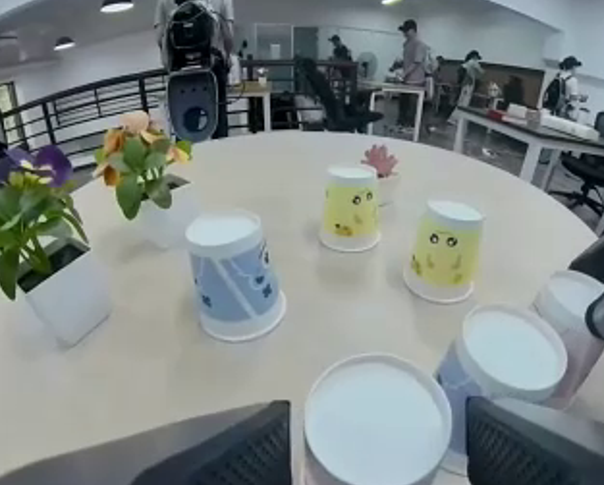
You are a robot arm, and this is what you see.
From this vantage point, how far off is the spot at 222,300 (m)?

0.212m.

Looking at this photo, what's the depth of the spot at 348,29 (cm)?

394.6cm.

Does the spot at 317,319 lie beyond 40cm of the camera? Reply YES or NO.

NO.

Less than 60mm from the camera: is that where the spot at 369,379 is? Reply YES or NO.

NO.

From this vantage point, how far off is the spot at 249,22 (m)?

3.869m.

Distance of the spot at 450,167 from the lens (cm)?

60.2cm.

